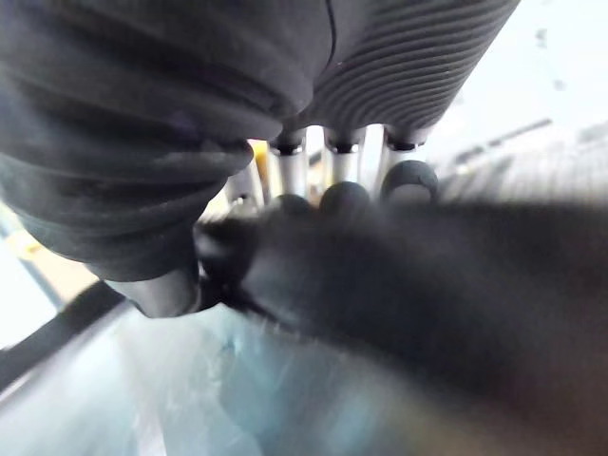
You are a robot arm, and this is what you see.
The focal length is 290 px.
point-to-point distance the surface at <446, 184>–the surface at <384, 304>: 4.7 centimetres
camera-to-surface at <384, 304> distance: 7.4 centimetres
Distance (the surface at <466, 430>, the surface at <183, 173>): 7.2 centimetres
